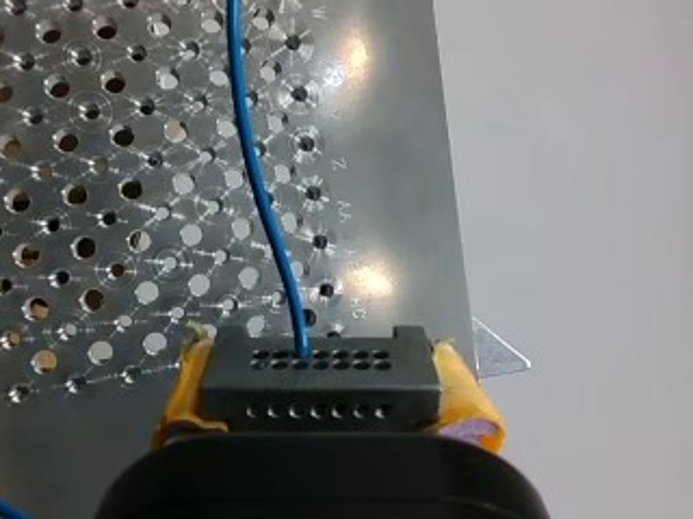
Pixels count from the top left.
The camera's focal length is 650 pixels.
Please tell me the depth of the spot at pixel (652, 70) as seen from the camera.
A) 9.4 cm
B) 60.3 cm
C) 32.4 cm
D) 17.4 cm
C) 32.4 cm
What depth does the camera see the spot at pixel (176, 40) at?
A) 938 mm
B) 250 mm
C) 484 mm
B) 250 mm
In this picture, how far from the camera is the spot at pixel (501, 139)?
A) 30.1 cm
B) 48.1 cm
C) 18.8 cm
A) 30.1 cm
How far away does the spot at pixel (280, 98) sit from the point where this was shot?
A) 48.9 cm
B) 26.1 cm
B) 26.1 cm
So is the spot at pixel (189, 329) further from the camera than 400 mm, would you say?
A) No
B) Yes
A) No
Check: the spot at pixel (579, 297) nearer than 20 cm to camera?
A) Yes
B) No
B) No
